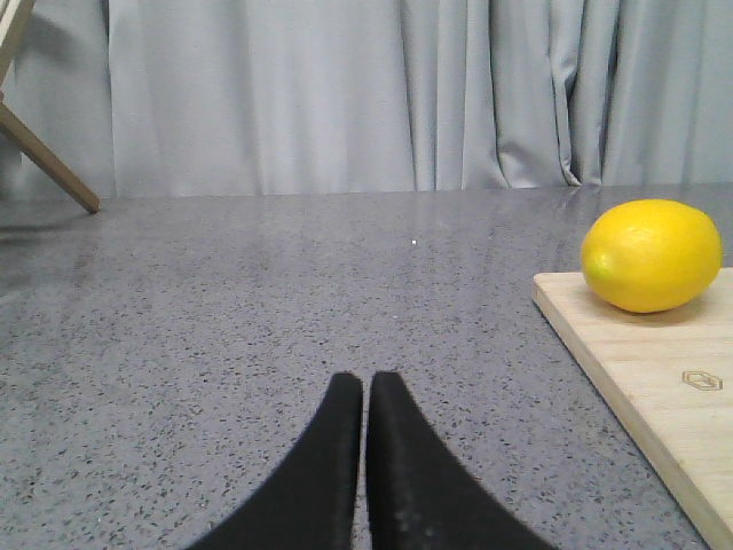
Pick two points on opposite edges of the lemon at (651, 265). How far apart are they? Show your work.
Real size ~ 6.4 cm
Edge pixels: (651, 199), (651, 311)
Apparent size = 311 - 199 = 112 px
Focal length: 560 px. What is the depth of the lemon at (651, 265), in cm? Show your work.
Distance from the camera = focal length * real size / apparent size = 560 * 6.4 / 112 = 32.0 cm
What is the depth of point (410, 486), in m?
0.07
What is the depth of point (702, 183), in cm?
70.2
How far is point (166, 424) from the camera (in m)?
0.28
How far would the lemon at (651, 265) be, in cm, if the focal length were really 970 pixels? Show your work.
Distance from the camera = focal length * real size / apparent size = 970 * 6.4 / 112 = 55.4 cm
